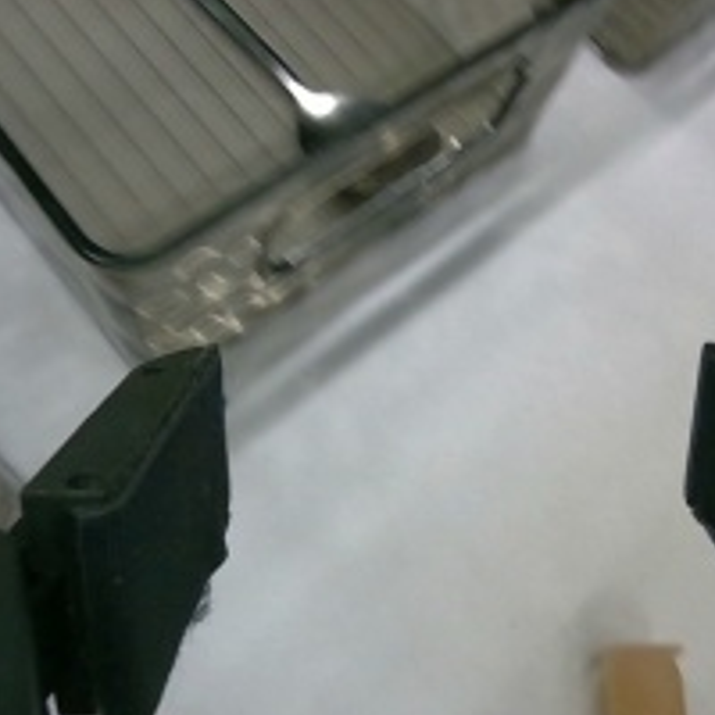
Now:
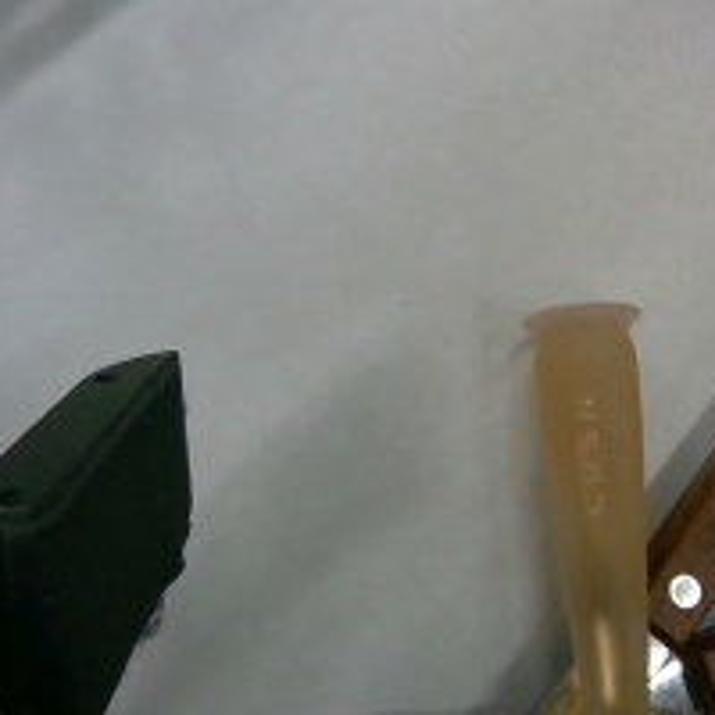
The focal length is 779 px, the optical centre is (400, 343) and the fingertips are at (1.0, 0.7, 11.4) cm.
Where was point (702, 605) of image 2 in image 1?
out of view
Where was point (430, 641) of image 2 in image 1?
out of view
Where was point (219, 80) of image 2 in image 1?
[385, 449]
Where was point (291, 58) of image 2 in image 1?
[434, 434]
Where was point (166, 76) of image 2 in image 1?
[348, 444]
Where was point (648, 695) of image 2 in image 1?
out of view
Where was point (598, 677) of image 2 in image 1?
out of view
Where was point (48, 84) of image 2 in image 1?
[267, 448]
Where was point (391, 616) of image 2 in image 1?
out of view
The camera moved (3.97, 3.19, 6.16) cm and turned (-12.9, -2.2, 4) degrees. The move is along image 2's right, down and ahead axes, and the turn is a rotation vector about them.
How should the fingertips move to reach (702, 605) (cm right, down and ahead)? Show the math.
In image 1: out of view, so can't triangulate
Depth by eye ~ 13.7 cm
Right of the camera = (x - centre x) * depth / focal length = (702 - 400) * 13.7 / 779 = 5.3 cm
Down from the camera = (y - centre y) * depth / focal length = (605 - 343) * 13.7 / 779 = 4.6 cm
Offset = (right, down, depth) - fingertips = (5.3, 4.6, 13.7) - (1.0, 0.7, 11.4) = (4.3, 3.9, 2.3) cm
Is that point where the fingertips would close? no
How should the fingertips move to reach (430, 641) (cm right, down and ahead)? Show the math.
In image 1: out of view, so can't triangulate
Depth by eye ~ 14.0 cm
Right of the camera = (x - centre x) * depth / focal length = (430 - 400) * 14.0 / 779 = 0.5 cm
Down from the camera = (y - centre y) * depth / focal length = (641 - 343) * 14.0 / 779 = 5.4 cm
Offset = (right, down, depth) - fingertips = (0.5, 5.4, 14.0) - (1.0, 0.7, 11.4) = (-0.5, 4.7, 2.6) cm
Is that point where the fingertips would close? no
